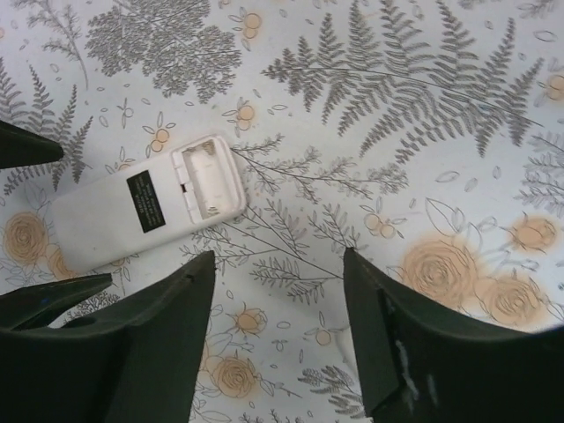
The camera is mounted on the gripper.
The surface at (112, 233) lies at roughly 224 millimetres from the camera.
The surface at (128, 203) lies at roughly 222 millimetres from the camera.
The surface at (469, 190) lies at roughly 196 millimetres from the camera.
The surface at (75, 233) lies at roughly 229 millimetres from the camera.
The surface at (490, 295) lies at roughly 193 millimetres from the camera.
The surface at (70, 84) lies at roughly 250 millimetres from the camera.
The actual distance between the surface at (128, 203) and the surface at (75, 233) is close to 44 millimetres.
The z-distance from the camera to the surface at (201, 186) is 221 millimetres.
